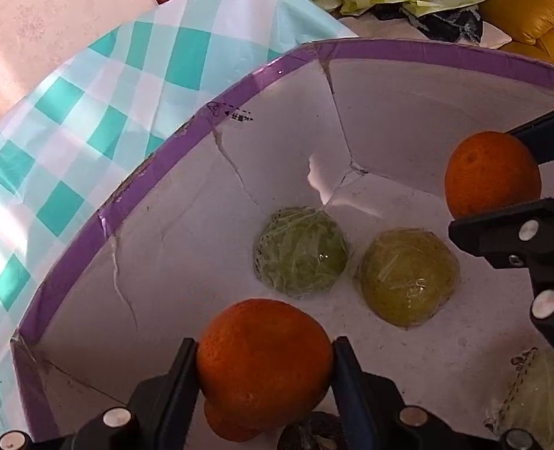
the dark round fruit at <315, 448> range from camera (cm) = 14
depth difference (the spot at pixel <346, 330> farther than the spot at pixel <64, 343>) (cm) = 6
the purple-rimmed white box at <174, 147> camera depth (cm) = 19
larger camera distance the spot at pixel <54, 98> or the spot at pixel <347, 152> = spot at pixel <54, 98>
